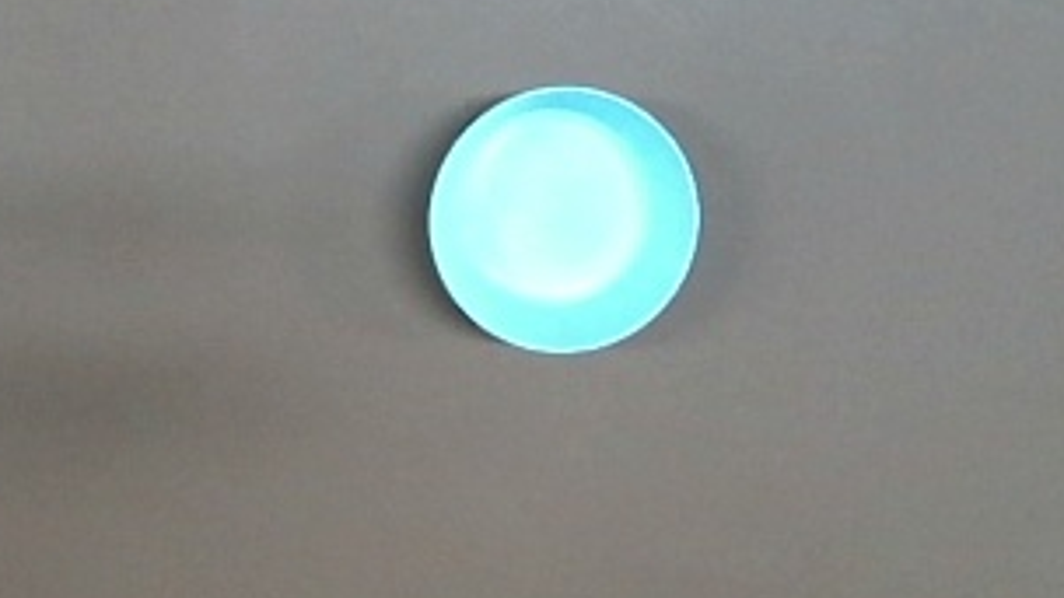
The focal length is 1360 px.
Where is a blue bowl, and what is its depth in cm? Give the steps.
Position in the image: (561, 218)
Edge pixels: (428, 220), (698, 220)
Size in pixels = 698 - 428 = 270 px
Real size ≈ 12.2 cm
Distance from the camera = focal length * real size / size in pixels = 1360 * 12.2 / 270 = 61.5 cm
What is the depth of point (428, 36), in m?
0.635
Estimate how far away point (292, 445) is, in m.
0.660
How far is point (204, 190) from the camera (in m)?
0.645
